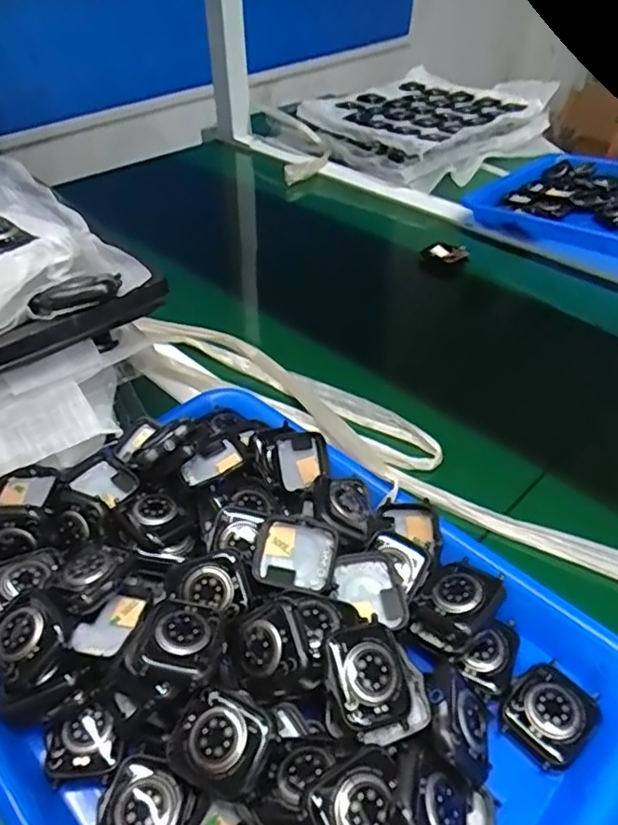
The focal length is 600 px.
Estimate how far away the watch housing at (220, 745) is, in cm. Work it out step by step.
Opposite edges: (248, 697), (195, 787)
True size ≈ 4.5 cm
Size in the image = √((248 − 195)² + (787 − 697)²) = 104 px
Distance = focal length × true size ÷ size in the image = 600 × 4.5 ÷ 104 = 26.0 cm
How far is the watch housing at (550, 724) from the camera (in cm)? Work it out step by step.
Opposite edges: (511, 684), (583, 746)
True size ≈ 4.6 cm
Size in the image = √((583 − 511)² + (746 − 684)²) = 95 px
Distance = focal length × true size ÷ size in the image = 600 × 4.6 ÷ 95 = 29.1 cm
